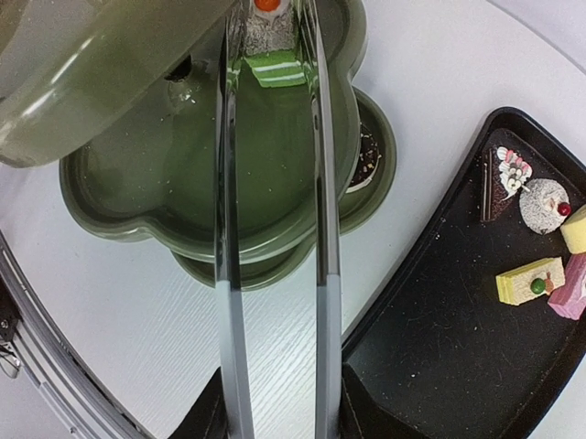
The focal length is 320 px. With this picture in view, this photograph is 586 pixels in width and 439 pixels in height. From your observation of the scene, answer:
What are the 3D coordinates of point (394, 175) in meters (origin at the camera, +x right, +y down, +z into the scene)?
(0.099, -0.042, 0.277)

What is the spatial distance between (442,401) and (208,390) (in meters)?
0.28

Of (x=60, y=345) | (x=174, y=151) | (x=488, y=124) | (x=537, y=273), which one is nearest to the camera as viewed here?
(x=174, y=151)

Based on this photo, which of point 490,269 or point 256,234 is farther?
point 490,269

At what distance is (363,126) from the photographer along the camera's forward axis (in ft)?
0.88

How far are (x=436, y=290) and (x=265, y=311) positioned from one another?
166 mm

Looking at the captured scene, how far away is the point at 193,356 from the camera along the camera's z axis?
30.4 cm

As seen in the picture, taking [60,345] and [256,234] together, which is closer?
[256,234]

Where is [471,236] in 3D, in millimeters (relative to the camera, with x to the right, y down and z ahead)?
(178, 16, 269)

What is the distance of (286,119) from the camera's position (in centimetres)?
16.8

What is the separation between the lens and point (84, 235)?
347 millimetres

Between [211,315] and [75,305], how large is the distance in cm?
20.4

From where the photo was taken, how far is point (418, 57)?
298mm

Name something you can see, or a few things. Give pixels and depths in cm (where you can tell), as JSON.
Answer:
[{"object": "green cake", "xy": [276, 67]}, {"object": "chocolate cake", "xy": [499, 181], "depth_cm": 23.9}, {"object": "yellow cake", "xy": [530, 281], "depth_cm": 22.2}, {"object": "black tray", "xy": [439, 351], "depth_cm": 26.1}]

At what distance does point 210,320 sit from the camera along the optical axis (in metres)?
0.30

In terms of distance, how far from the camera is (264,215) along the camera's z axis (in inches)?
6.28

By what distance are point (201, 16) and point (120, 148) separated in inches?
7.08

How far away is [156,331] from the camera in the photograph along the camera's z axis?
0.32m
